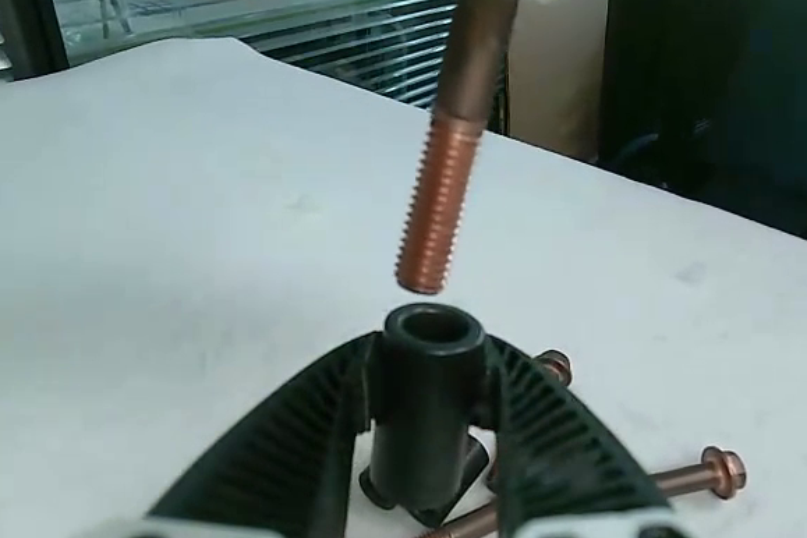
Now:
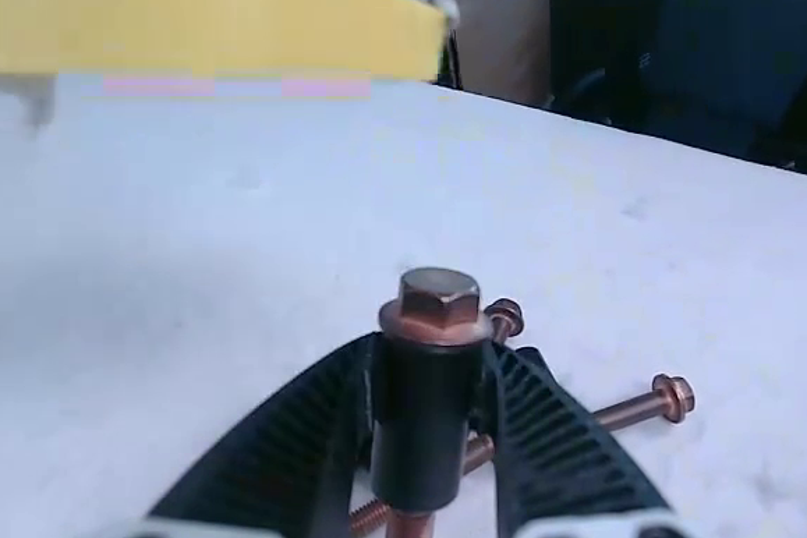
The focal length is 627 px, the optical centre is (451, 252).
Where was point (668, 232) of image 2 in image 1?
[721, 300]
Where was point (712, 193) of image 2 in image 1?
[768, 266]
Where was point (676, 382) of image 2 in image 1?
[728, 456]
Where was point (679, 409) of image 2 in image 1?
[730, 484]
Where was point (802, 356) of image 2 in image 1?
out of view
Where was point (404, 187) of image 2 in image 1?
hidden
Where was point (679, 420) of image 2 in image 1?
[729, 496]
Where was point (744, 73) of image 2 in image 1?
[806, 150]
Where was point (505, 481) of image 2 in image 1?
on the gripper
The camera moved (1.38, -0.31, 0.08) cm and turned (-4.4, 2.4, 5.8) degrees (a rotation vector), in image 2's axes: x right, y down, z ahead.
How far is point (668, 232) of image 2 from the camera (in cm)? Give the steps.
Match in image 1: (721, 300)
Lens distortion: small
Corrected for the turn = (721, 300) rotated by (4.4, -2.4, -5.8) degrees = (691, 226)
Shift in x = 691 - 668 = 23 px
Pixels from centre = 691 - 451 = 240 px
Depth = (focal length * move right - pixels from centre * move ahead) / shift = (627 * 1.38 - 240 * 0.08) / 23 = (865.26 - 19.2) / 23 = 846.06 / 23 = 36.8 cm
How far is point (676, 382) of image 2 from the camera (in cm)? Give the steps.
Match in image 1: (728, 456)
Lens distortion: small
Corrected for the turn = (728, 456) rotated by (4.4, -2.4, -5.8) degrees = (708, 375)
Shift in x = 708 - 676 = 32 px
Pixels from centre = 708 - 451 = 257 px
Depth = (focal length * move right - pixels from centre * move ahead) / shift = (627 * 1.38 - 257 * 0.08) / 32 = (865.26 - 20.56) / 32 = 844.7 / 32 = 26.4 cm
